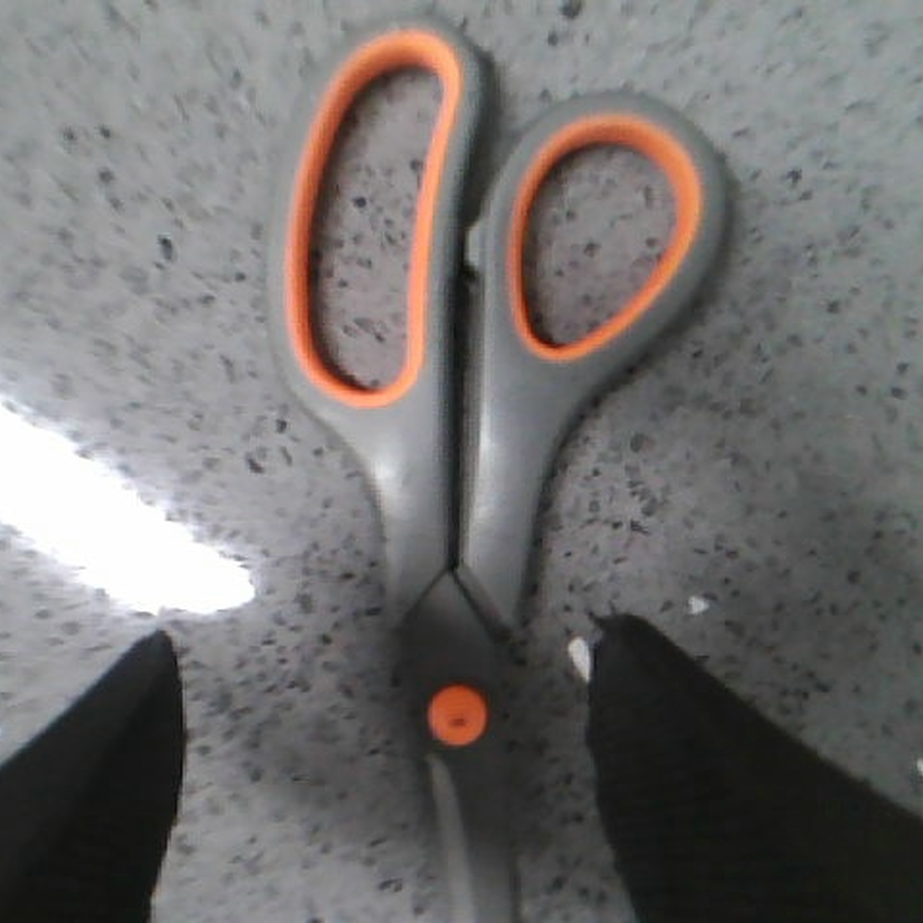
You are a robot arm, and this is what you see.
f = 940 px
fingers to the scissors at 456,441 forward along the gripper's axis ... 53 mm
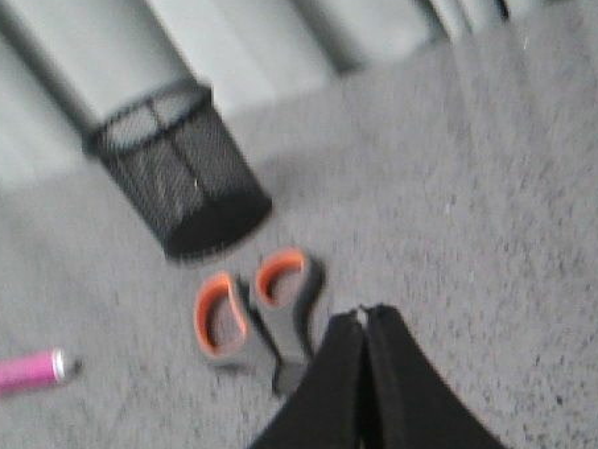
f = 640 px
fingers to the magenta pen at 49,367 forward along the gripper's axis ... 220 mm
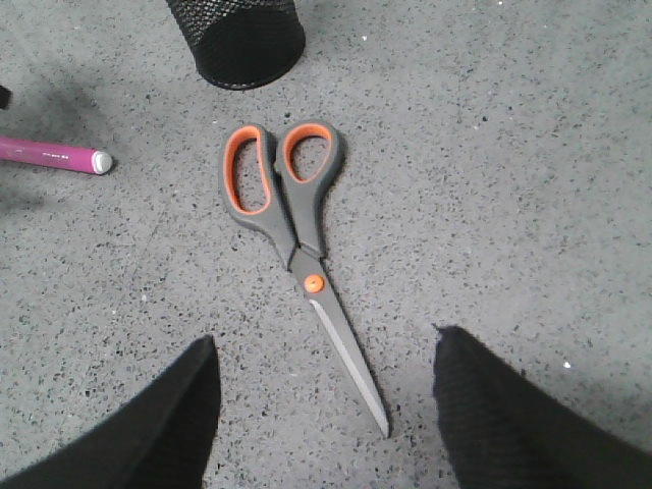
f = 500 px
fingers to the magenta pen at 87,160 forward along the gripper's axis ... 226 mm
